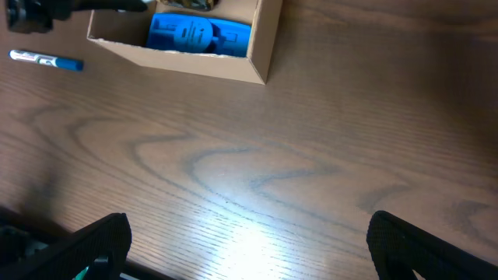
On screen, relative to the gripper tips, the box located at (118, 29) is higher.
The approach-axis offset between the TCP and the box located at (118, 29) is 27cm.
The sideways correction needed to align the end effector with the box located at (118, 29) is 16cm left.
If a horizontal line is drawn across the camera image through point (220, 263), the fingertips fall above it.
